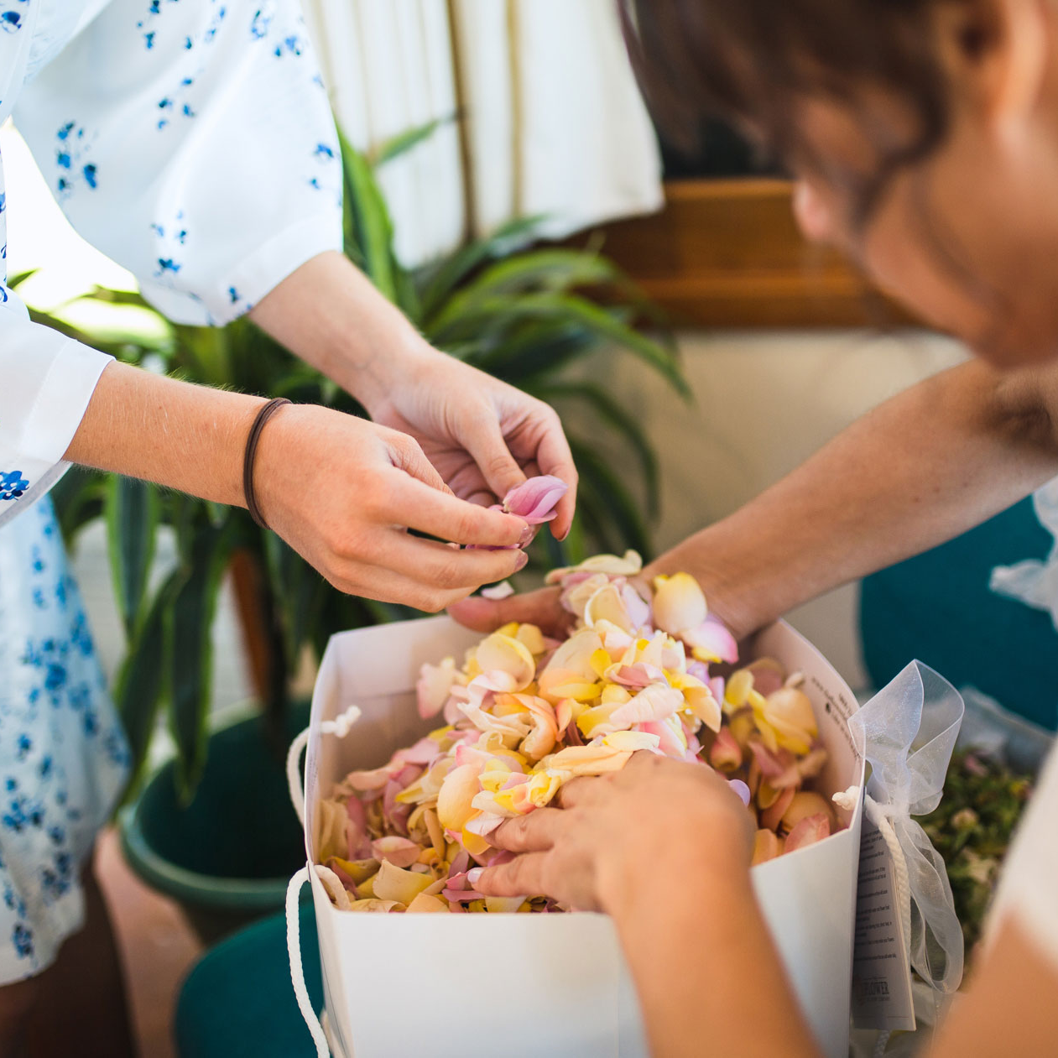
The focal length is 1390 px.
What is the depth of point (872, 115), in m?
0.477
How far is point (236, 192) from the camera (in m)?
0.858
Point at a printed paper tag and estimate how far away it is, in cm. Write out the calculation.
Position in the image: (878, 939)
Edges: (867, 798), (885, 1029)
Span in the image = √((885 − 867)² + (1029 − 798)²) = 232 px
Actual span ≈ 10.9 cm
Distance from the camera = focal length × actual span ÷ span in the image = 1390 × 10.9 ÷ 232 = 65.3 cm
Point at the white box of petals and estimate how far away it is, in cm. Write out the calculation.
Position in the image: (544, 949)
Edges: (288, 904), (852, 893)
Span in the image = √((852 − 288)² + (904 − 893)²) = 564 px
Actual span ≈ 23.6 cm
Distance from the camera = focal length × actual span ÷ span in the image = 1390 × 23.6 ÷ 564 = 58.2 cm
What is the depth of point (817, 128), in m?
0.493
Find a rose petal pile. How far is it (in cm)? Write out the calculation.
Position in the image: (566, 739)
Edges: (315, 840), (778, 664)
Span in the image = √((778 − 315)² + (840 − 664)²) = 495 px
Actual span ≈ 23.9 cm
Distance from the camera = focal length × actual span ÷ span in the image = 1390 × 23.9 ÷ 495 = 67.1 cm
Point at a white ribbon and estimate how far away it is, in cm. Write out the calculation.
Position in the image: (907, 793)
Edges: (904, 669), (940, 1001)
Span in the image = √((940 − 904)² + (1001 − 669)²) = 334 px
Actual span ≈ 15.7 cm
Distance from the camera = focal length × actual span ÷ span in the image = 1390 × 15.7 ÷ 334 = 65.3 cm
